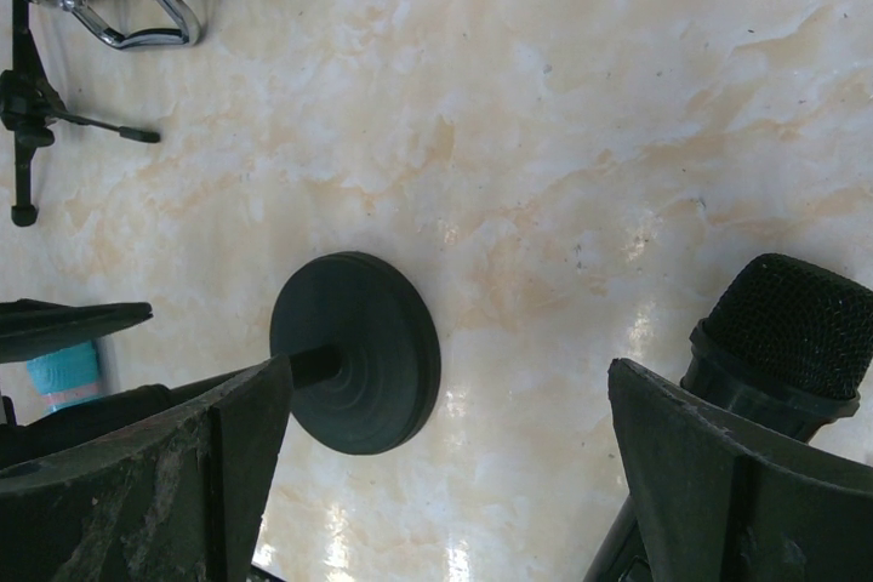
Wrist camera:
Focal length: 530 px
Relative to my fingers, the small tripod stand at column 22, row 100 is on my left.
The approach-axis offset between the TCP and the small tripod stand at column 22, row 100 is 0.264 m.
